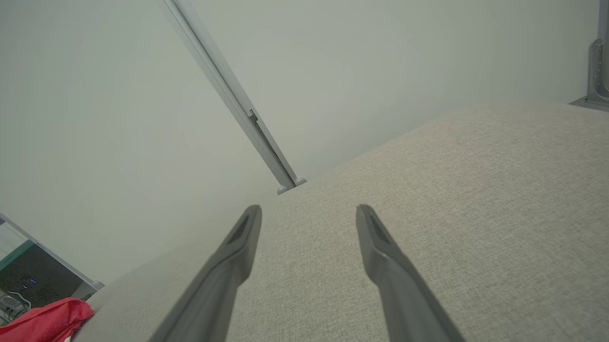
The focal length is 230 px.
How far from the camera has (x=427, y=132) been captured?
39.9 centimetres

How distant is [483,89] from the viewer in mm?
669

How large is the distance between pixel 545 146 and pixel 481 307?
8.27 inches

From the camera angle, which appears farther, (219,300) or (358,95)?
(358,95)

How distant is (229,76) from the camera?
0.643 metres

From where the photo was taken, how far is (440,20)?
1.914 feet

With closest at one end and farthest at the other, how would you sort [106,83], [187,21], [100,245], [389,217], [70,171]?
1. [389,217]
2. [187,21]
3. [106,83]
4. [70,171]
5. [100,245]

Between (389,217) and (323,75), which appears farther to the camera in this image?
(323,75)

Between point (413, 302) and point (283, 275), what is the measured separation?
222mm

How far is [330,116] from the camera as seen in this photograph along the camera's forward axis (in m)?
0.701

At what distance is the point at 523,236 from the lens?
0.184 meters

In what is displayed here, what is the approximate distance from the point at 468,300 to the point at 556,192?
0.442 feet

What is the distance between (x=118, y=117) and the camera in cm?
68.0

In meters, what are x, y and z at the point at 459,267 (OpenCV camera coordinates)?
(0.127, 0.063, 0.189)

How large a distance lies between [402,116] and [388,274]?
73.2cm

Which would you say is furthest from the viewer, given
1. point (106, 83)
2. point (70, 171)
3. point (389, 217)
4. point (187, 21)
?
point (70, 171)

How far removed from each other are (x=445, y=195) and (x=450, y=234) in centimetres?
5.6

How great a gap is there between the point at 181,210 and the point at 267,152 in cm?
39.4

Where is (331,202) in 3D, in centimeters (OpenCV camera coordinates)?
(4.1, 1.8, 34.8)

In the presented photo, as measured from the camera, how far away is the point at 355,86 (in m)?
0.661

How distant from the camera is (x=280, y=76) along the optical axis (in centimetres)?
64.4

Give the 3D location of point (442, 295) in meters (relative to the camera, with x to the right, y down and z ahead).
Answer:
(0.107, 0.082, 0.179)

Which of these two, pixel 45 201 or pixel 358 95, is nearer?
pixel 358 95
